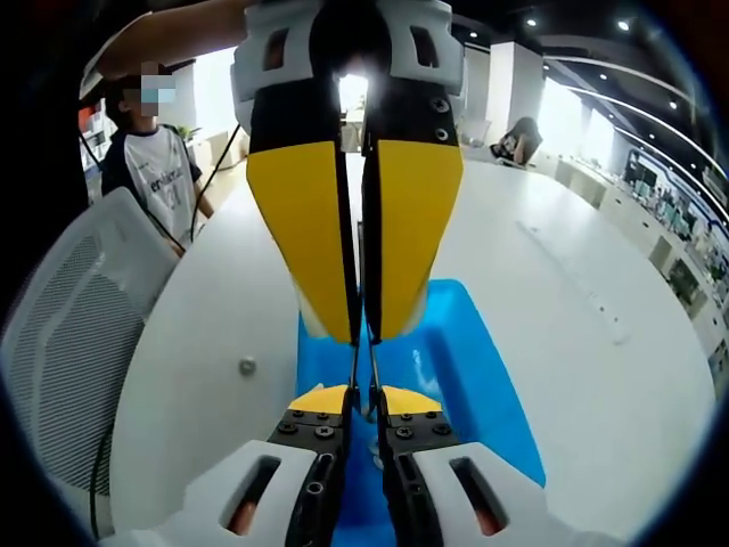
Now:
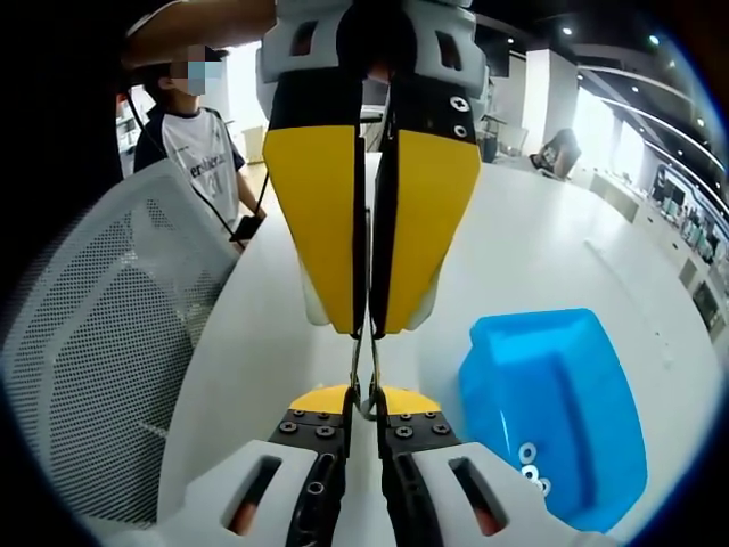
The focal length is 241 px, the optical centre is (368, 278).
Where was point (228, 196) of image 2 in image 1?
[186, 206]
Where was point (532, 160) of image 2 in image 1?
[492, 149]
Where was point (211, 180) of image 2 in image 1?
[170, 193]
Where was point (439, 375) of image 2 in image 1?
hidden
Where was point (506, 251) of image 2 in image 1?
hidden
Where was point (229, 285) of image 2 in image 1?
[170, 283]
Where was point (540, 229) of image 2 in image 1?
[460, 213]
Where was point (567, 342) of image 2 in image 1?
[443, 316]
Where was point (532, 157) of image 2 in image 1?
[492, 147]
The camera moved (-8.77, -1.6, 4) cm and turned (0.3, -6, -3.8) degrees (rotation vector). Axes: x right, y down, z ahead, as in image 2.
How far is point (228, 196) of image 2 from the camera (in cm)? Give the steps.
Match in image 1: (186, 206)
Lens distortion: too large to triangulate
Depth ~ 66.0 cm
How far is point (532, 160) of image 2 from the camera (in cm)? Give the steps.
Match in image 1: (492, 149)
Lens distortion: too large to triangulate
Depth ~ 160.2 cm
